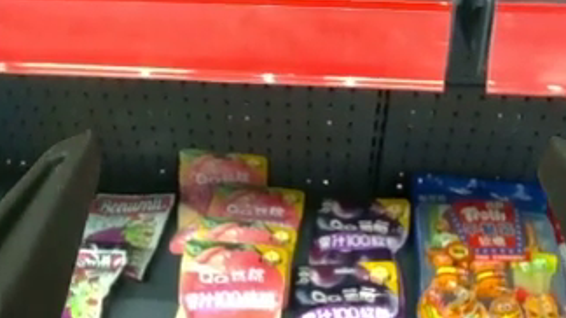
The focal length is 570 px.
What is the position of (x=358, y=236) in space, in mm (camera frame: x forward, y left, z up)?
(653, -89, -91)

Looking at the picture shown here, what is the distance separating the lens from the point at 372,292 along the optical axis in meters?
0.601

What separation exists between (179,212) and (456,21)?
1.637 ft

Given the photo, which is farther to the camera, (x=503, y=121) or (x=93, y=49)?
(x=503, y=121)

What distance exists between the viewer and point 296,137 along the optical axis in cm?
69.5

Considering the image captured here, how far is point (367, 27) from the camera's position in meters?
0.254

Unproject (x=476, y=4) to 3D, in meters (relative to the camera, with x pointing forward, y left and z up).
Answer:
(0.260, -0.088, 0.069)

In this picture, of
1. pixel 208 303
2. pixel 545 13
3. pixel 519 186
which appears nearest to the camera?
pixel 545 13

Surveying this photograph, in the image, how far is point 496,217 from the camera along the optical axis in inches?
25.40

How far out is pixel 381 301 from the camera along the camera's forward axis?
593 mm

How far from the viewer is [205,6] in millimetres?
260

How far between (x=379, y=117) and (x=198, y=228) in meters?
0.247

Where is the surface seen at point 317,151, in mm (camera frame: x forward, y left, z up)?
(707, -43, 8)

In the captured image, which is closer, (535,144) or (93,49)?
(93,49)

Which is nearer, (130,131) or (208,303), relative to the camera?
(208,303)

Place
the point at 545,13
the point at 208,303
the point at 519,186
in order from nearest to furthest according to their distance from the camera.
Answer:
the point at 545,13 < the point at 208,303 < the point at 519,186

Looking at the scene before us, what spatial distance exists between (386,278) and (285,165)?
20.1cm

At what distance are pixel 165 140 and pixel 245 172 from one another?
0.109 metres

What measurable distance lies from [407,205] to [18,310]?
0.621 m

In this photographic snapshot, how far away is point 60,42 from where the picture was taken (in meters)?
0.273

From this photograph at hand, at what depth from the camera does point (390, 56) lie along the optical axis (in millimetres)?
256

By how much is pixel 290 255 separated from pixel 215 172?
0.169m

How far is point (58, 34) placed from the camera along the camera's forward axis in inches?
10.69
